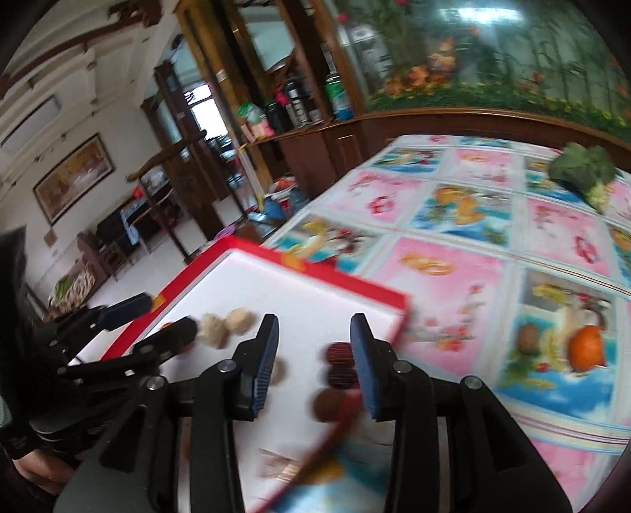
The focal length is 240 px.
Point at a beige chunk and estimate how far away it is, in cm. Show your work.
Pixel: (239, 319)
Edges: (230, 311), (248, 329)
Size in the image = sqrt((248 - 230)^2 + (329 - 311)^2) = 25 px
Real size ≈ 2.4 cm
Depth = focal length * real size / size in the image = 240 * 2.4 / 25 = 23.0 cm
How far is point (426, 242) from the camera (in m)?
0.242
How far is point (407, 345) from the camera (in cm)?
16.6
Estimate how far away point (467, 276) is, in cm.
19.0
